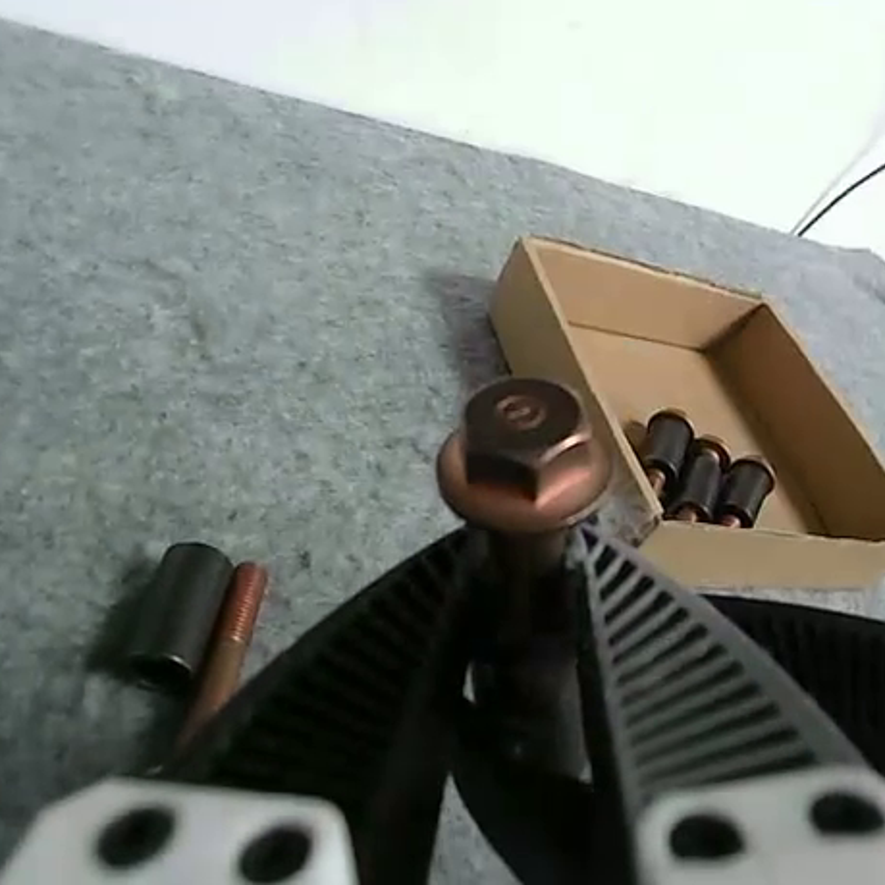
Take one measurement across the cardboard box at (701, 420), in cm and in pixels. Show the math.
Real span ≈ 17.8 cm
Endpoints: (577, 247), (821, 586)
Apparent span = √((821 - 577)² + (586 - 247)²) = 418 px
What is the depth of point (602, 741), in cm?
8.4
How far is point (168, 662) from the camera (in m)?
0.203
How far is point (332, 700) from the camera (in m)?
0.093
